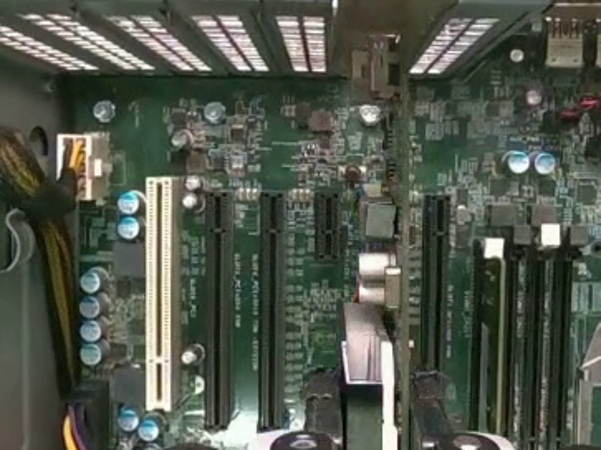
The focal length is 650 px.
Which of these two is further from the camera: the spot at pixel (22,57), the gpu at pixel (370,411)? spot at pixel (22,57)
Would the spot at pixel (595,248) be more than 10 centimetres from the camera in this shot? Yep.
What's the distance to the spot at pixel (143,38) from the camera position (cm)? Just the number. 18
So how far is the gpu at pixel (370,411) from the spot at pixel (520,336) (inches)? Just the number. 5
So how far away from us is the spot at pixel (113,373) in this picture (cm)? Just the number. 25
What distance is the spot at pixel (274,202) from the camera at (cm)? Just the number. 24
